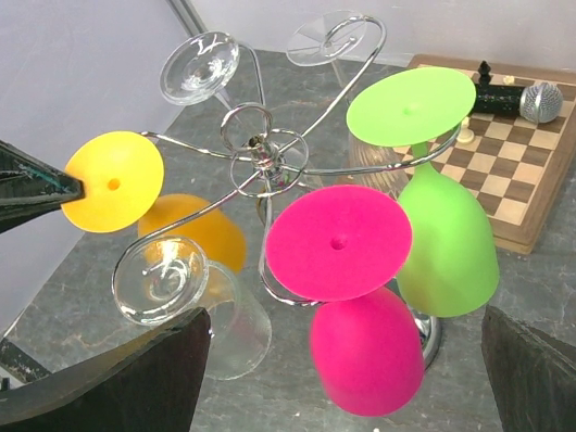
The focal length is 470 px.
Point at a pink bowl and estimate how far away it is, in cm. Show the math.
Pixel: (367, 357)
Edge pixels: (318, 370), (419, 340)
Apparent size = √((419 − 318)² + (370 − 340)²) = 105 px
Real size ≈ 7.1 cm
Depth = focal length × real size / apparent size = 470 × 7.1 / 105 = 31.8 cm
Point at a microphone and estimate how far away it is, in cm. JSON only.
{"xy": [534, 102], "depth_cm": 59.4}
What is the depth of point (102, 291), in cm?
75.0
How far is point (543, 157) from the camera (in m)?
0.601
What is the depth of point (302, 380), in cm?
57.6
